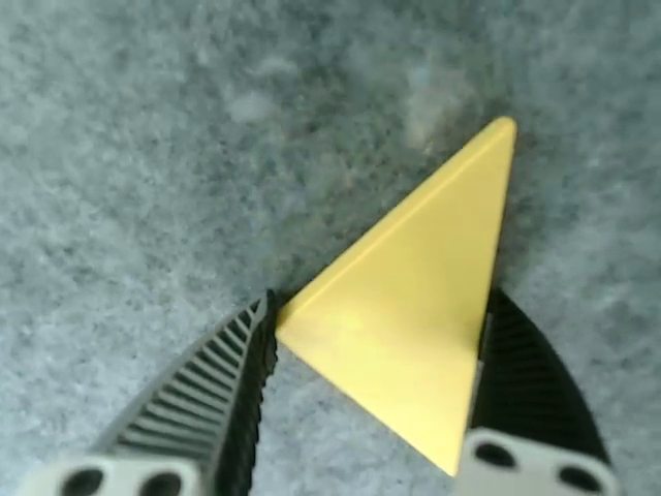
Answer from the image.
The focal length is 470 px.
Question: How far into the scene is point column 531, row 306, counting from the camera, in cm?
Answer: Looks like 11.7 centimetres.

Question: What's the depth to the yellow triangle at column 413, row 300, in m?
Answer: The yellow triangle at column 413, row 300 sits about 0.105 metres away.

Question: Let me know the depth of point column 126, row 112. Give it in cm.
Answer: Maybe 9.7 centimetres.

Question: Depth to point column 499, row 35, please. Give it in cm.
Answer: Estimated at 9.0 centimetres.

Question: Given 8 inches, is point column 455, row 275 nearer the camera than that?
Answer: yes

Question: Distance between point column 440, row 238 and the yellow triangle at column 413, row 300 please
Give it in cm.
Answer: It comes to 1.6 centimetres.

